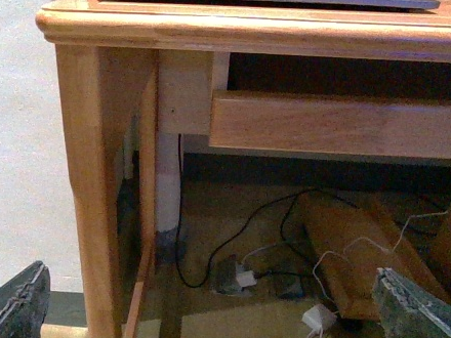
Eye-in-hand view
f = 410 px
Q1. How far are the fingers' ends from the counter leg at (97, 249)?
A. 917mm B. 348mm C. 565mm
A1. B.

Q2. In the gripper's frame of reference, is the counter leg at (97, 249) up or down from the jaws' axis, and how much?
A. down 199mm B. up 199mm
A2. A.

